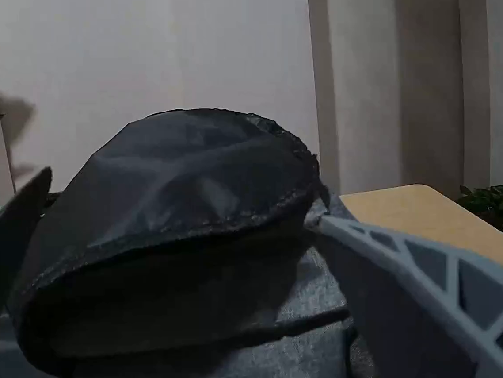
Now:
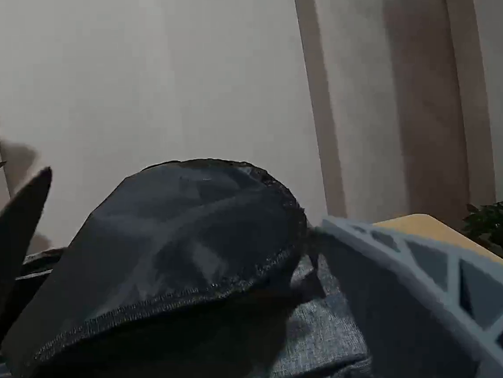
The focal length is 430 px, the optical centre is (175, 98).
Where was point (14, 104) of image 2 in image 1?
[13, 54]
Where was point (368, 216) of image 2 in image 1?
[360, 191]
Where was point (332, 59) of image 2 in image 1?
[338, 32]
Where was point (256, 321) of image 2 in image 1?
[265, 260]
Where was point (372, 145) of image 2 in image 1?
[370, 121]
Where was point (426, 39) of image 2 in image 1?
[433, 18]
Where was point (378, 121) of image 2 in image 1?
[378, 97]
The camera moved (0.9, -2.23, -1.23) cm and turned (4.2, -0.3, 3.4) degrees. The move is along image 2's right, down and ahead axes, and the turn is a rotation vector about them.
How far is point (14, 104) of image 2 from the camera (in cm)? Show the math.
Same point in image 1: (13, 54)
Lens distortion: small
Corrected for the turn = (13, 54) rotated by (-4.2, 0.3, -3.4) degrees = (15, 95)
Disparity in y = 95 - 104 = -9 px, too small to triangulate
Estimated depth ≈ 179.4 cm
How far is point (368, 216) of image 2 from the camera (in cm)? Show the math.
Same point in image 1: (360, 191)
Lens distortion: too large to triangulate
Estimated depth ≈ 189.2 cm
